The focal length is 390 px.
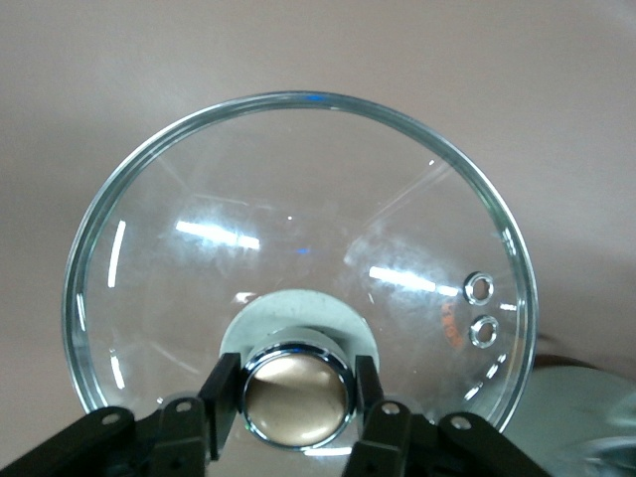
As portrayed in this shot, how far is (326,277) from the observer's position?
22.4cm

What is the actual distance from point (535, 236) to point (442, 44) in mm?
227

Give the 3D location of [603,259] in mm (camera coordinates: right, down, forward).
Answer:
(312, 19, 422)

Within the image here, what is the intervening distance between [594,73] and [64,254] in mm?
618

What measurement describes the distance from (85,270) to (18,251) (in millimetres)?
360

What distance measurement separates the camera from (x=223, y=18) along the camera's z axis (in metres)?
0.399

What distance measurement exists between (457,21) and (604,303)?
34.8cm

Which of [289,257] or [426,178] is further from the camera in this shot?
[426,178]

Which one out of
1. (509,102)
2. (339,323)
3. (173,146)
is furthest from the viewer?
(509,102)

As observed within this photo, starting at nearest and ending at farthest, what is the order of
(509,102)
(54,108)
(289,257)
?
(289,257)
(509,102)
(54,108)

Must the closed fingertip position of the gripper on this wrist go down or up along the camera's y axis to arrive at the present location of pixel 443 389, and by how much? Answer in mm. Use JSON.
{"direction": "down", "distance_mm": 21}

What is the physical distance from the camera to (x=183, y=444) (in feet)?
0.300

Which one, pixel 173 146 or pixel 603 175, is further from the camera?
pixel 603 175

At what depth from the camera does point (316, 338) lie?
5.83 inches

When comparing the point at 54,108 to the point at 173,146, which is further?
the point at 54,108

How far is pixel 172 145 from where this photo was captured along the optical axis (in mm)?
194

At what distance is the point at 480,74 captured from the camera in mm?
395

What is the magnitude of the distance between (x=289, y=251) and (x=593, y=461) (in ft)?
1.038

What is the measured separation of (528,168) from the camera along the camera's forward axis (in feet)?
1.341

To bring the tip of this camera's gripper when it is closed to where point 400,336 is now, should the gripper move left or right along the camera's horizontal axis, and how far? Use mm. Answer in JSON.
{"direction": "right", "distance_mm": 57}

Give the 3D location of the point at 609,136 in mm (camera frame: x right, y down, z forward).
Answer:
(301, -111, 399)

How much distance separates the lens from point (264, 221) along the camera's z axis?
0.221m

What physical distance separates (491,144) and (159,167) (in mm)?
343

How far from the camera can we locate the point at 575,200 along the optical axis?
0.412 meters

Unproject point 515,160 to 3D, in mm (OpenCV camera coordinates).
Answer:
(207, -88, 408)

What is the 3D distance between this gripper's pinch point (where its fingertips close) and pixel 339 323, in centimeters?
3.3

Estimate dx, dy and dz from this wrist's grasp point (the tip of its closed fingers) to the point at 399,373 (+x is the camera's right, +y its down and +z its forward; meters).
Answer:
(0.057, 0.014, 0.061)
